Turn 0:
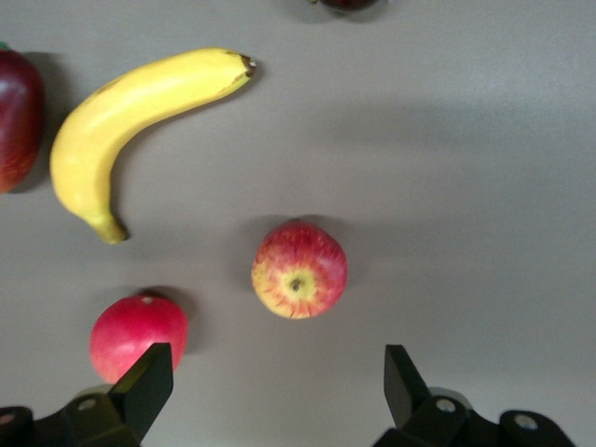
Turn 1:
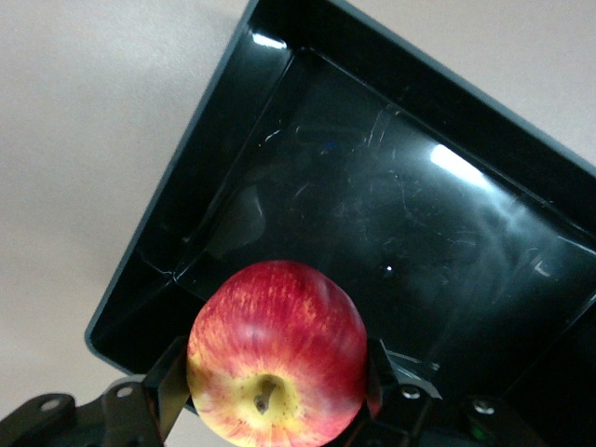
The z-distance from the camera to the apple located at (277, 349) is 12 cm.
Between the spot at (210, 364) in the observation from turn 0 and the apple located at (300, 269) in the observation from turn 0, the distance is 18 cm.
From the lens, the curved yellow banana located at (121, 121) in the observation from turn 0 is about 25 cm away.
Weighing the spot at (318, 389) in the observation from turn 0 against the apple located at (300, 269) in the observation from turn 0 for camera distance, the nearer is the apple located at (300, 269) in the observation from turn 0.
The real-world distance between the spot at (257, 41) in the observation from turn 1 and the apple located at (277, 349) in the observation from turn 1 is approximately 16 cm.
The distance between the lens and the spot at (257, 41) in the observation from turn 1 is 19 cm.
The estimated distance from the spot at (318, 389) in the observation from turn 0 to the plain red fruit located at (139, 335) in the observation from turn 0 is 19 cm.
